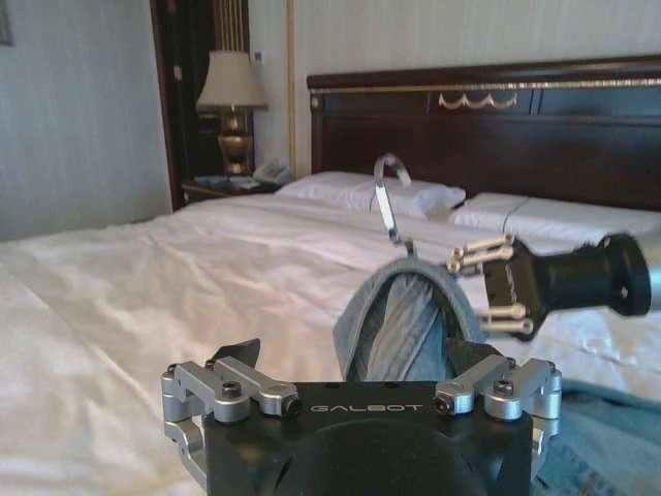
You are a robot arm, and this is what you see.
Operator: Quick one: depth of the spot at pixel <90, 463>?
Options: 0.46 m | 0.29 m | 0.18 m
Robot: 0.46 m
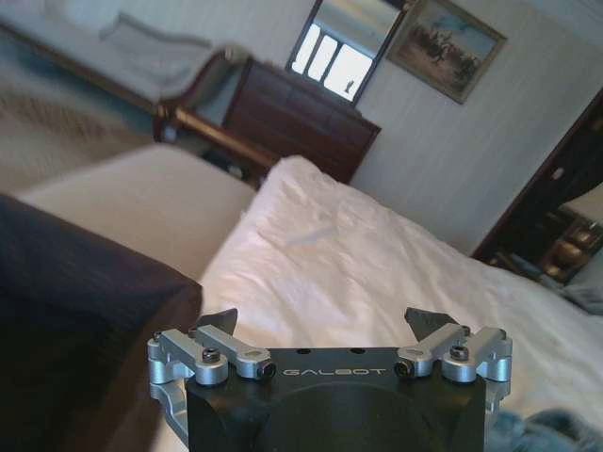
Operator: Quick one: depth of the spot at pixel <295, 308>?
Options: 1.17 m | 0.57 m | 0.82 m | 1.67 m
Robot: 0.57 m
